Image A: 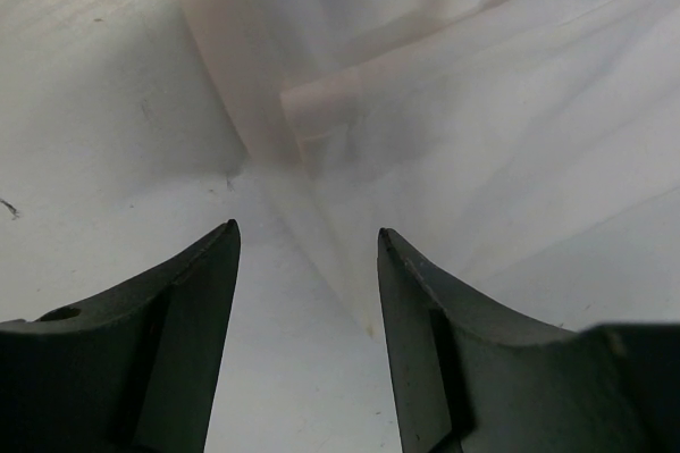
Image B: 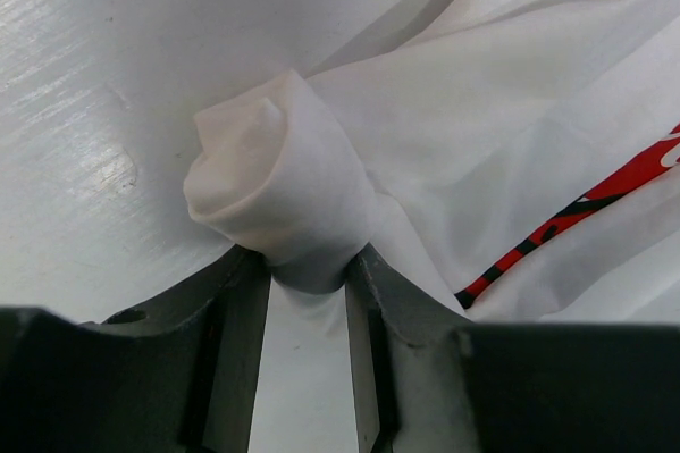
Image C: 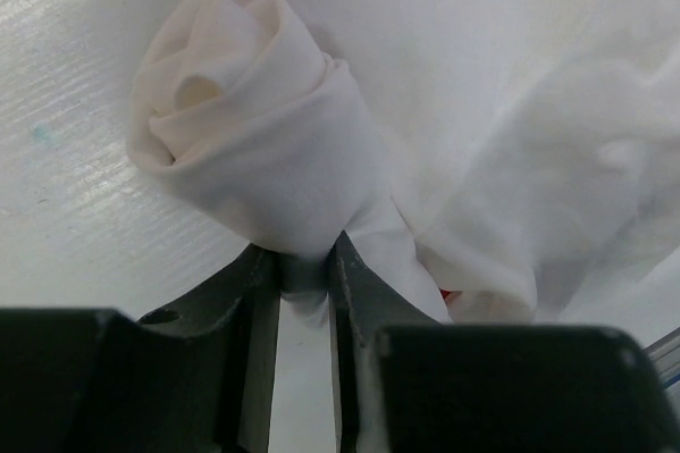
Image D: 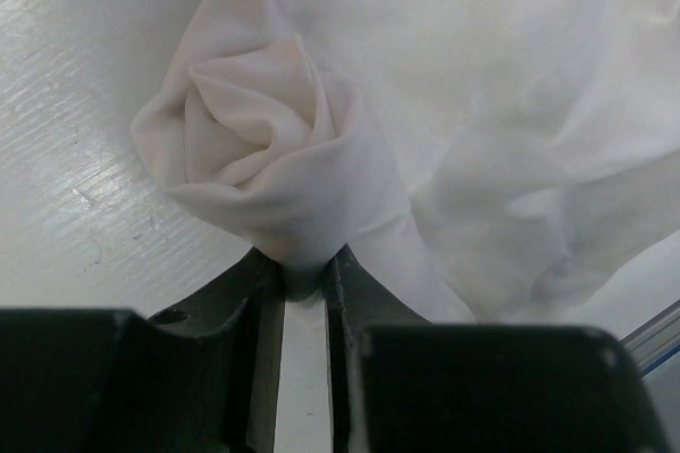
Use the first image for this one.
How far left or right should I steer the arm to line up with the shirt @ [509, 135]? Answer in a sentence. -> To line the gripper up with the shirt @ [509, 135], it needs to move 8 centimeters to the right.
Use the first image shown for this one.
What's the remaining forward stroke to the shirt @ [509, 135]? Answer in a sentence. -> The forward offset of the shirt @ [509, 135] from the gripper's fingertips along the gripper's axis is 5 centimeters.
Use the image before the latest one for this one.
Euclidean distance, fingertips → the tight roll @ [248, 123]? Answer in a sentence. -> The gap between the jaw tips and the tight roll @ [248, 123] is about 5 centimeters.
